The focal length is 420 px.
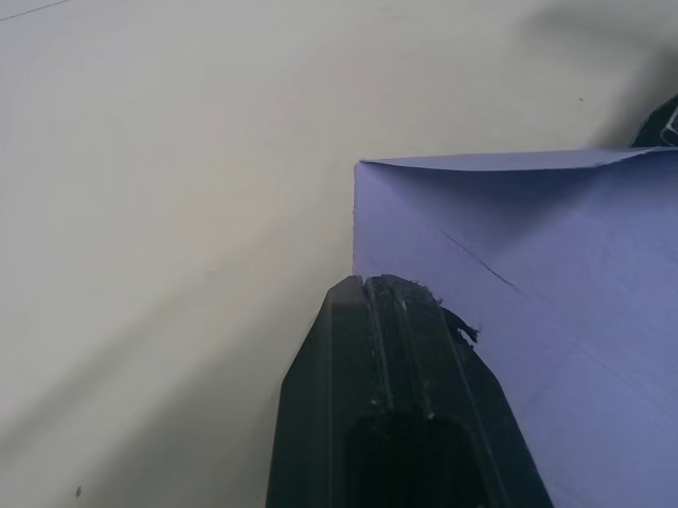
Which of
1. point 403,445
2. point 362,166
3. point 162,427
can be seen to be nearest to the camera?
point 403,445

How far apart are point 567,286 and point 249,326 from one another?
0.08 metres

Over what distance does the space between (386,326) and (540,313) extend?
5.4 centimetres

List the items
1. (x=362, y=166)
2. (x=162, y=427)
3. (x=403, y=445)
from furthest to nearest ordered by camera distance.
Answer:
1. (x=362, y=166)
2. (x=162, y=427)
3. (x=403, y=445)

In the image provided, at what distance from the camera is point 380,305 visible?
0.231 feet

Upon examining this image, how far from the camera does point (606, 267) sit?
10.5 centimetres

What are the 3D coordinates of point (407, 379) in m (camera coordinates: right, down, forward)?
(0.010, 0.018, 0.060)

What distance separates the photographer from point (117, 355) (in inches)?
3.68

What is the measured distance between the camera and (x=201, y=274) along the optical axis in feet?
0.35

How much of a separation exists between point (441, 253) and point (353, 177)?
0.112 ft

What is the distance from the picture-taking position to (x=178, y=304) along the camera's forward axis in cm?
10.2

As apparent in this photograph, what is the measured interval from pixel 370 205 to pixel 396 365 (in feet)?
0.19

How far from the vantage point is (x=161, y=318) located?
0.10 m

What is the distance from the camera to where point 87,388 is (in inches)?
3.50

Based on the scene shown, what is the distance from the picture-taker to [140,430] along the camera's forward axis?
85 mm

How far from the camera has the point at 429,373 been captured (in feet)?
0.20

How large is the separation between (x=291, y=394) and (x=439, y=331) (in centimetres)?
2.5

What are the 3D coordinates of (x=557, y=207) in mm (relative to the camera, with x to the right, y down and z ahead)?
(61, -13, 115)

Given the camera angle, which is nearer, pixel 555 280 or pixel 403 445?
pixel 403 445

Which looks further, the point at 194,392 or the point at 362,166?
the point at 362,166

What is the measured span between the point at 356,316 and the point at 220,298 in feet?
0.16

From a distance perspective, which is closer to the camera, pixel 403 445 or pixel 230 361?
pixel 403 445

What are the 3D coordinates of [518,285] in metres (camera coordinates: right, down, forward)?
(0.045, 0.008, 0.104)
